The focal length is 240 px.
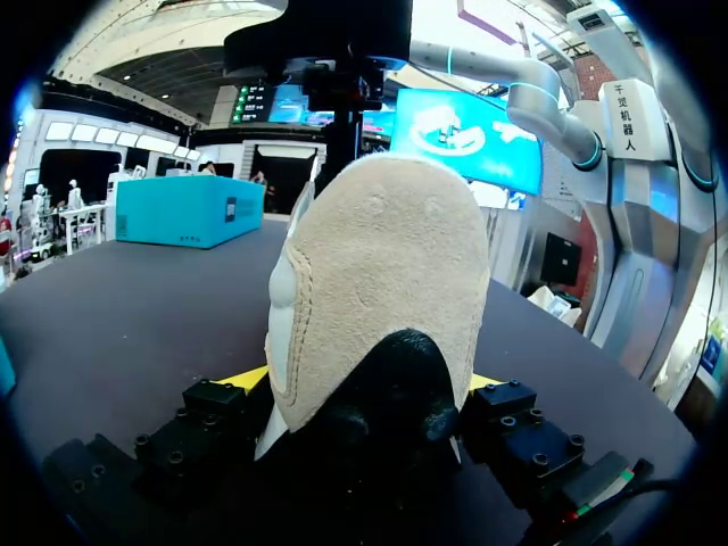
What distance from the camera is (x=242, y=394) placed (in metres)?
0.067

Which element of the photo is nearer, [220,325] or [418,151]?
[220,325]

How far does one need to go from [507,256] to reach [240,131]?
6369 mm

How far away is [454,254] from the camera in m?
0.058

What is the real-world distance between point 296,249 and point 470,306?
0.050 metres

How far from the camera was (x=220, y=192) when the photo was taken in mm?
389

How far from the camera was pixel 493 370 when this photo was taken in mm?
175

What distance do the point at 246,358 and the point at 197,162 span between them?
723.4 centimetres

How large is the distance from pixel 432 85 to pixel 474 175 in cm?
432.7

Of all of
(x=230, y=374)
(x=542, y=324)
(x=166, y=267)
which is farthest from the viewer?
(x=542, y=324)

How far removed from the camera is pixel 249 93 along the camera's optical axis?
172.79 inches

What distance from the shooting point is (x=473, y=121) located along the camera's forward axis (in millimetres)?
1194

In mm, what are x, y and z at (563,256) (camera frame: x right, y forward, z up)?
(1590, 1400, 175)

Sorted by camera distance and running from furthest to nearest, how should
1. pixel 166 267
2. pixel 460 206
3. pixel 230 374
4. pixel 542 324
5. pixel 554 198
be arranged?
pixel 554 198
pixel 542 324
pixel 166 267
pixel 230 374
pixel 460 206

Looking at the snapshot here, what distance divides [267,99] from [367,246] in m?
6.755

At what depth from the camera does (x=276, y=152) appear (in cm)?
498.8

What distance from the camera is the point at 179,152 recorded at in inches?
183.08

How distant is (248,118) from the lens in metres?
4.639

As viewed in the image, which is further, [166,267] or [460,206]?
[166,267]

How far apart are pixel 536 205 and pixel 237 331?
6.447ft

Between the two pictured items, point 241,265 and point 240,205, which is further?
point 240,205

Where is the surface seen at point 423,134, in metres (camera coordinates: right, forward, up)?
(0.414, 1.372, 0.966)

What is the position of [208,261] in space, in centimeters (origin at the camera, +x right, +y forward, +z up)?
(-24.3, 32.6, 2.8)
